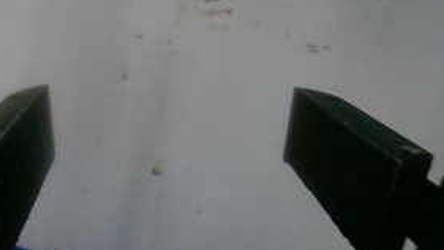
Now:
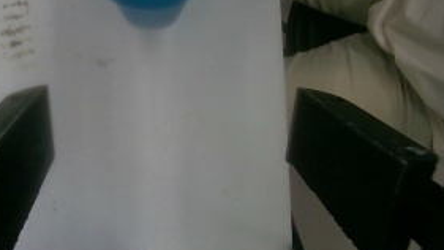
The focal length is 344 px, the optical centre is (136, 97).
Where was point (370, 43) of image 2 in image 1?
out of view
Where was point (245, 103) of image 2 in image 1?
out of view
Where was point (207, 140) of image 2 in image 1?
hidden
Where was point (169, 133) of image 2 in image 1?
hidden
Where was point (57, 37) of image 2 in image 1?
[266, 2]
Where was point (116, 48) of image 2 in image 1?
[336, 33]
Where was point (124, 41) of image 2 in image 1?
[349, 28]
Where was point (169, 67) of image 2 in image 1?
[400, 74]
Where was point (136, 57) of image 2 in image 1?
[360, 52]
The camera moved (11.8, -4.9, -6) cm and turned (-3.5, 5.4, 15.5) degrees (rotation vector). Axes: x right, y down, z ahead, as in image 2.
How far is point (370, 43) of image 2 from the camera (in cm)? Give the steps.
Match in image 1: out of view, so can't triangulate
Depth ≈ 44.8 cm
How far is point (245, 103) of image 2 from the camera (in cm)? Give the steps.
Match in image 1: out of view, so can't triangulate
Depth ≈ 31.1 cm
